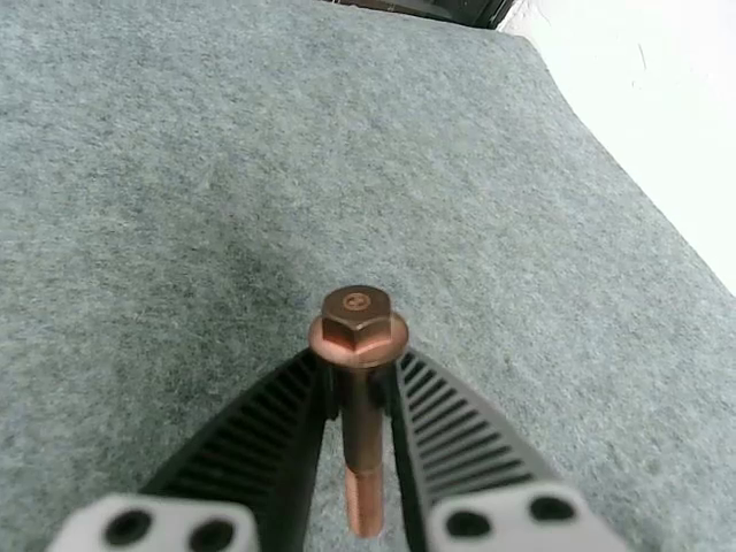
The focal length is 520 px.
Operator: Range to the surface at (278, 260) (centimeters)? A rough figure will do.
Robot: approximately 25 centimetres
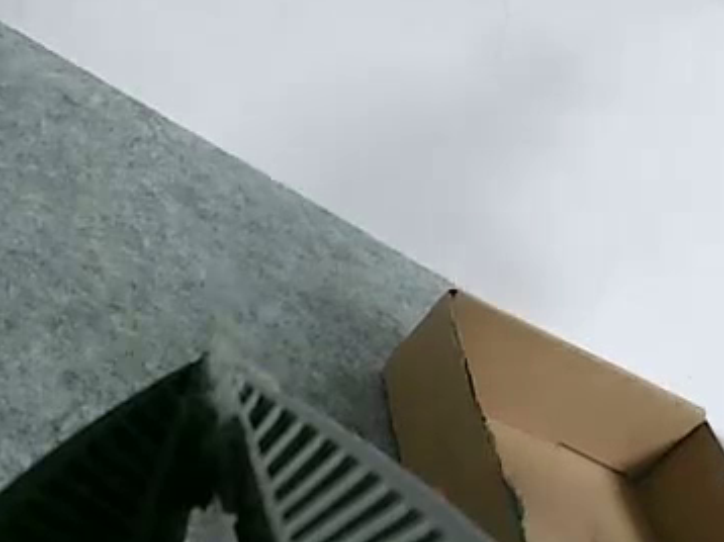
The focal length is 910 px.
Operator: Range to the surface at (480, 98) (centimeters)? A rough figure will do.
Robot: approximately 46 centimetres
